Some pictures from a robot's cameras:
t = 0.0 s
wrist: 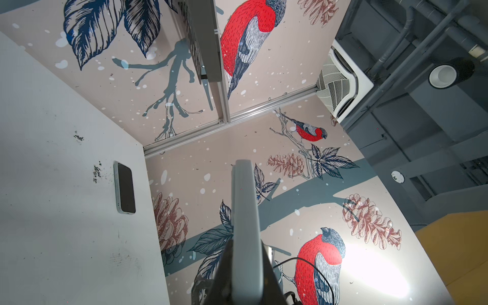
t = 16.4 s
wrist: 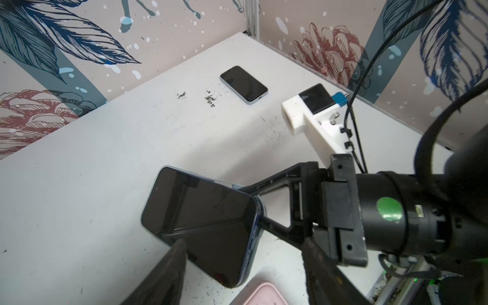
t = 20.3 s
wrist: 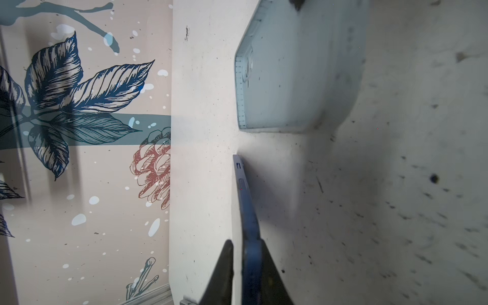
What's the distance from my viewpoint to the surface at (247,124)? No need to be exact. About 19 cm
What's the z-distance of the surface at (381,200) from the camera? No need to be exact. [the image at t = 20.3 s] About 9 cm
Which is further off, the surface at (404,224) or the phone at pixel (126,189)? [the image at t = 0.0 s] The surface at (404,224)
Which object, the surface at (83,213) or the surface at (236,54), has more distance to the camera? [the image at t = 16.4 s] The surface at (236,54)
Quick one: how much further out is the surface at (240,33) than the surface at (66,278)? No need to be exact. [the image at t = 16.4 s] About 37 cm
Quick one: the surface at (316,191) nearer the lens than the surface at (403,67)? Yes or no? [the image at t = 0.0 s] Yes
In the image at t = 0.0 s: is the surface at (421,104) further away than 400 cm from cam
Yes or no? No
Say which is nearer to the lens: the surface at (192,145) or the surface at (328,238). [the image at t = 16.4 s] The surface at (328,238)
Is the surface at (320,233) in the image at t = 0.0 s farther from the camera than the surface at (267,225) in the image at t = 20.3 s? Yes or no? Yes
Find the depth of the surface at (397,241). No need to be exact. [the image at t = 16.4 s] About 12 cm
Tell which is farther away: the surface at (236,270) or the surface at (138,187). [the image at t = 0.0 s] The surface at (138,187)
